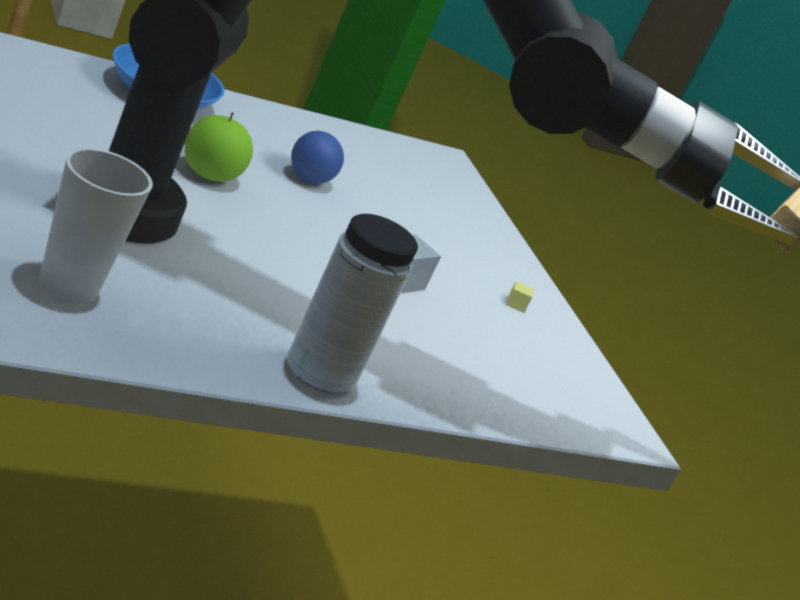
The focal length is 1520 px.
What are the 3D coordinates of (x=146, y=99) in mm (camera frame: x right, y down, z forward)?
(-220, -174, 1317)

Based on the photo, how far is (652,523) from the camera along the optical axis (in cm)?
268.4

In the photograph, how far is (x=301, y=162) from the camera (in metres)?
1.60

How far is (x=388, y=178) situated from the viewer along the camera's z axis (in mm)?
1727

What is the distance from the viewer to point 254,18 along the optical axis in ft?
13.42

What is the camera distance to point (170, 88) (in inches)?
51.52

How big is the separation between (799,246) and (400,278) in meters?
3.30

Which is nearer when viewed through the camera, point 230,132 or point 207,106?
point 230,132

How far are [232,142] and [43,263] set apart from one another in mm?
318

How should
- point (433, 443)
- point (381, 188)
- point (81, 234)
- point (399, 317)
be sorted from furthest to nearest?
1. point (381, 188)
2. point (399, 317)
3. point (433, 443)
4. point (81, 234)

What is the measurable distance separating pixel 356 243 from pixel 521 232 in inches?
93.85

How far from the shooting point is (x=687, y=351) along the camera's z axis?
3382mm

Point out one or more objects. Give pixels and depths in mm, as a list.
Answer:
- block [520,297]: 1562 mm
- ball [317,157]: 1592 mm

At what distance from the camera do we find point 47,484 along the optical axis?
82.94 inches

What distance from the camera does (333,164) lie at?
5.251 feet

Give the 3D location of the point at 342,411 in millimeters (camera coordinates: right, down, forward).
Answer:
(-48, 93, 1264)

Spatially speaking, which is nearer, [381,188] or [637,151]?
[637,151]

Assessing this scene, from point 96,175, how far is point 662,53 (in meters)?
3.18
